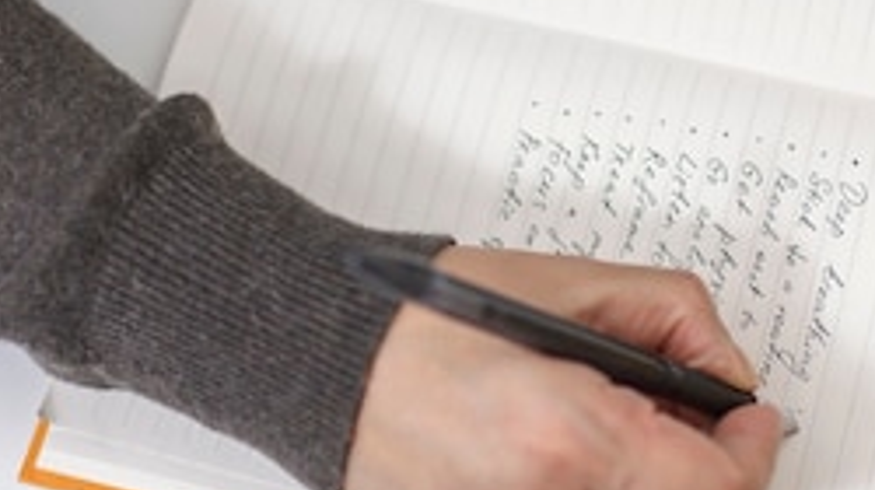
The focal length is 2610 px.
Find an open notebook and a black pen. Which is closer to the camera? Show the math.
Open notebook: pixel (656, 71), depth ≈ 69.5 cm
Black pen: pixel (544, 330), depth ≈ 58.7 cm
Compare the depths: 58.7 < 69.5
Closer: black pen
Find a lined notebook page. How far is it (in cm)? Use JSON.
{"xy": [624, 187], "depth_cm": 67.9}
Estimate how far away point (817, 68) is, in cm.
69.0
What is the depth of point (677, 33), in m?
0.70
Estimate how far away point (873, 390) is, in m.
0.65
